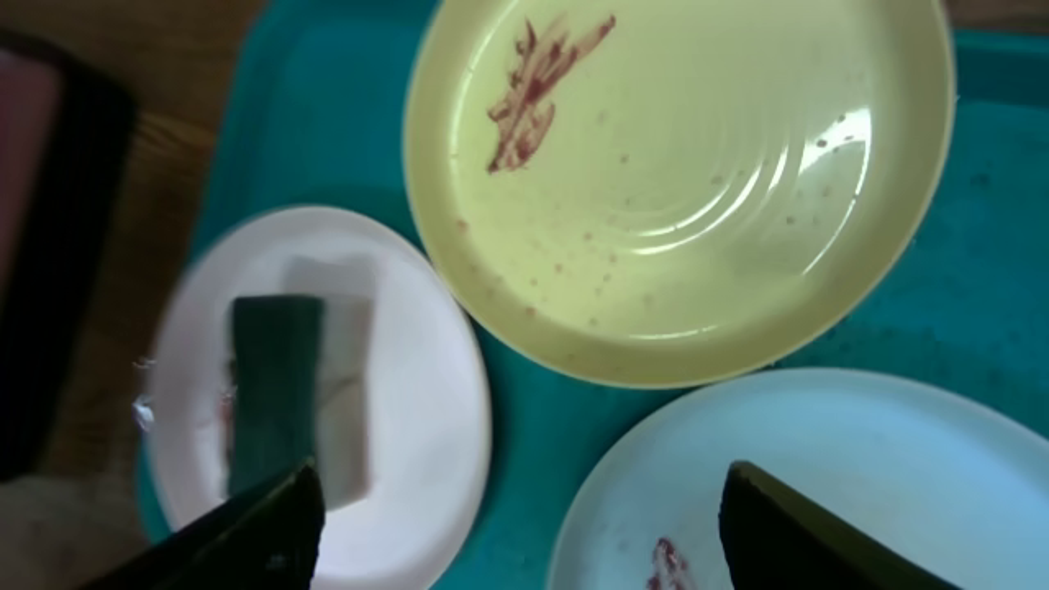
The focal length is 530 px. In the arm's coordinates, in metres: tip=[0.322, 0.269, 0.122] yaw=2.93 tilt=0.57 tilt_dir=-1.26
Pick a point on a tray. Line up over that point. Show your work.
Tray: at (948, 328)
Going straight down, the gripper lands at: (616, 396)
Offset right in the picture ≈ 0.114 m
Offset up in the picture ≈ 0.028 m
Picture right, in the arm's axes = (cos(yaw), sin(yaw)) = (cos(2.93), sin(2.93)) = (-0.978, 0.210)
Picture up, in the arm's axes = (-sin(yaw), cos(yaw)) = (-0.210, -0.978)
Move = offset right · picture right + offset up · picture up = 0.114 · (-0.978, 0.210) + 0.028 · (-0.210, -0.978) = (-0.117, -0.003) m
New position = tip + move = (0.322, 0.269) + (-0.117, -0.003) = (0.205, 0.266) m
Length of the move = √((-0.117)² + (-0.003)²) = 0.117 m
Lined up to begin with (within 0.02 m)? 0.117 ≥ 0.02, so no
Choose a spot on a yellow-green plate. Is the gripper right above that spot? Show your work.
Yellow-green plate: at (676, 153)
Going straight down, the gripper lands at: (616, 396)
Offset right in the picture ≈ 0.024 m
Offset up in the picture ≈ 0.097 m
Picture right, in the arm's axes = (cos(yaw), sin(yaw)) = (cos(2.93), sin(2.93)) = (-0.978, 0.210)
Picture up, in the arm's axes = (-sin(yaw), cos(yaw)) = (-0.210, -0.978)
Move = offset right · picture right + offset up · picture up = 0.024 · (-0.978, 0.210) + 0.097 · (-0.210, -0.978) = (-0.044, -0.090) m
New position = tip + move = (0.322, 0.269) + (-0.044, -0.090) = (0.278, 0.179) m
Length of the move = √((-0.044)² + (-0.090)²) = 0.100 m
Lined up (within 0.02 m)? 0.100 ≥ 0.02, so no
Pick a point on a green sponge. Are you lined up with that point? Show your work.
Green sponge: at (279, 322)
Going straight down, the gripper lands at: (616, 396)
Offset right in the picture ≈ -0.140 m
Offset up in the picture ≈ 0.029 m
Picture right, in the arm's axes = (cos(yaw), sin(yaw)) = (cos(2.93), sin(2.93)) = (-0.978, 0.210)
Picture up, in the arm's axes = (-sin(yaw), cos(yaw)) = (-0.210, -0.978)
Move = offset right · picture right + offset up · picture up = -0.140 · (-0.978, 0.210) + 0.029 · (-0.210, -0.978) = (0.131, -0.058) m
New position = tip + move = (0.322, 0.269) + (0.131, -0.058) = (0.453, 0.211) m
Length of the move = √(0.131² + (-0.058)²) = 0.143 m
Lined up (within 0.02 m)? 0.143 ≥ 0.02, so no
